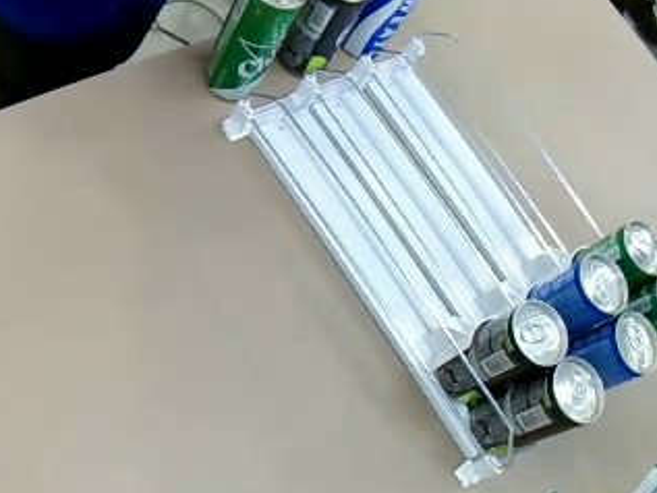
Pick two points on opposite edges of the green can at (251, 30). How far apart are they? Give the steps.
Physical size ≈ 4.8 cm
Opposite edges: (228, 19), (280, 45)
Size in pixels = √((280 - 228)² + (45 - 19)²) = 58 px
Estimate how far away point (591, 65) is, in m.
0.898
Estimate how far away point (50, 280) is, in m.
0.549
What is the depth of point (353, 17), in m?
0.634
